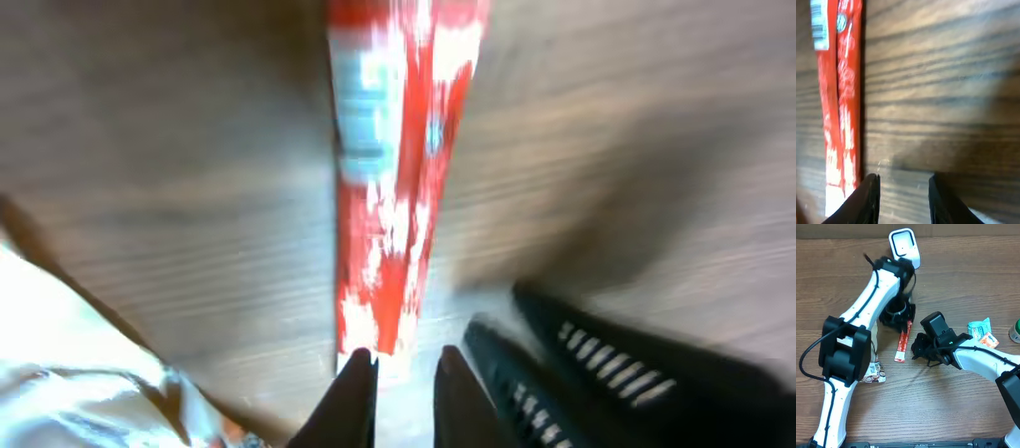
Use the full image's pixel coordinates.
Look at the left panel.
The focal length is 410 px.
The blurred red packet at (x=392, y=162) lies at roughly 10.5 cm from the camera.
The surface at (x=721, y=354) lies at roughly 12.7 cm from the camera.
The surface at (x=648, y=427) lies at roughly 13.0 cm from the camera.
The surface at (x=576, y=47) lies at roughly 10.2 cm from the camera.
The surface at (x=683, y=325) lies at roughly 20.7 cm from the camera.
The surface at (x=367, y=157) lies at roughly 10.4 cm from the camera.
